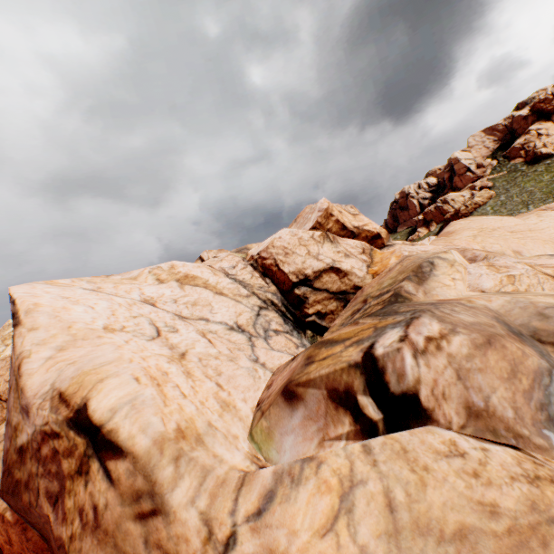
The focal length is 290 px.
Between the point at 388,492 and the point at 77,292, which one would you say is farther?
the point at 77,292

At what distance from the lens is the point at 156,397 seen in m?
7.08

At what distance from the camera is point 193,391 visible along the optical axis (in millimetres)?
8613

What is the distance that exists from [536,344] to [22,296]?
1553 centimetres

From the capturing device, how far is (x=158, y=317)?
1284 cm

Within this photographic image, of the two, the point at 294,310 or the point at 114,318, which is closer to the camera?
the point at 114,318

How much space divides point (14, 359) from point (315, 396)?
334 inches

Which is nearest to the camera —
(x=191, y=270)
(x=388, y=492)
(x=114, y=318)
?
(x=388, y=492)

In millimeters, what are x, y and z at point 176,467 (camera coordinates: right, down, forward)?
(-1914, 3613, 5549)

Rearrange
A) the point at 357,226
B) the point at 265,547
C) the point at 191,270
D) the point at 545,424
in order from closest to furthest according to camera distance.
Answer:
the point at 265,547 < the point at 545,424 < the point at 191,270 < the point at 357,226

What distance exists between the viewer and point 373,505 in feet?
16.6

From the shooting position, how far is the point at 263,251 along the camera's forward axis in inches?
804

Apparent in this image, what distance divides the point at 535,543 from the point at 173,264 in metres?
16.7

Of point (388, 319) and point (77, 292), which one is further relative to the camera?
point (77, 292)

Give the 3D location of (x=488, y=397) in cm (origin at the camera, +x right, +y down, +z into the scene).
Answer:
(472, 270, 648)

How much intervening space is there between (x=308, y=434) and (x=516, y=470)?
4.06 m

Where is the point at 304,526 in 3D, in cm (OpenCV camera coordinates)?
(46, 418, 491)

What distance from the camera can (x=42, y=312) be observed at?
923 centimetres

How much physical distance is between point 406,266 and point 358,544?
10618 millimetres

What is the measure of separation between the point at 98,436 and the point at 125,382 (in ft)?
4.59

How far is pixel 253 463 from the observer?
6560 mm

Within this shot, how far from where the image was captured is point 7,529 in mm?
14527

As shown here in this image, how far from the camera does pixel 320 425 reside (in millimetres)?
7034
